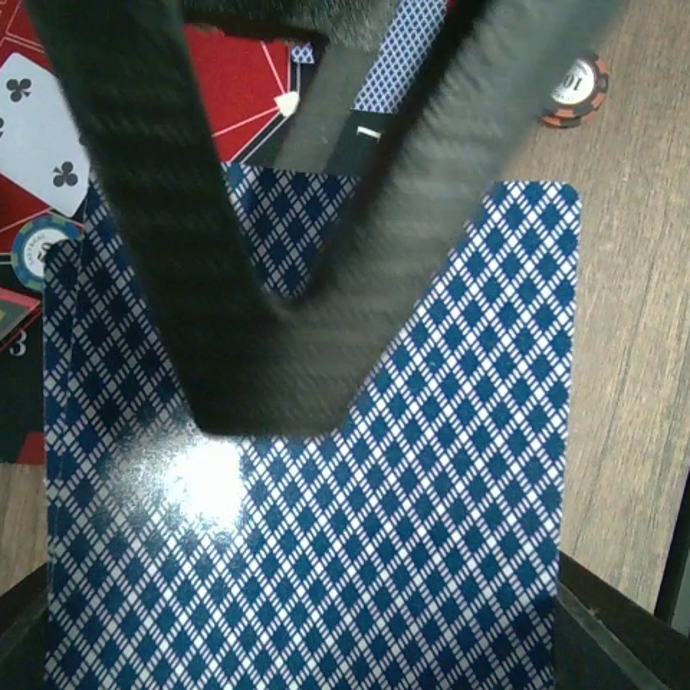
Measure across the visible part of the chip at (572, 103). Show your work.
Actual size ≈ 4.2 cm
Edges: (554, 127), (604, 62)
Size in pixels = sqrt((604 - 554)^2 + (127 - 62)^2) = 82 px
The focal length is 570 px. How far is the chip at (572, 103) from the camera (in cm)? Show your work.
Distance from the camera = focal length * actual size / size in pixels = 570 * 4.2 / 82 = 29.2 cm
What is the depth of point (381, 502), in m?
0.07
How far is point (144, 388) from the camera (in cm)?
6.5
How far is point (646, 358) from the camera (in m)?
0.28
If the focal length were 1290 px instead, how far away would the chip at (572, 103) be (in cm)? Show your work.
Distance from the camera = focal length * actual size / size in pixels = 1290 * 4.2 / 82 = 66.1 cm
